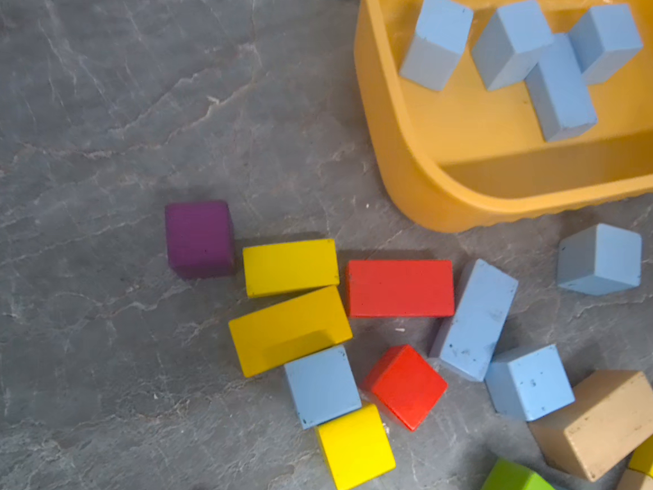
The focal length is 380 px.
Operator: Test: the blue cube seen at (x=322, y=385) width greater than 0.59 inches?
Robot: yep
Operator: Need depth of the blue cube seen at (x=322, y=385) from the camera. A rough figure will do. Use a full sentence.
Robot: From the viewpoint of this photo, the blue cube seen at (x=322, y=385) is 18 centimetres away.
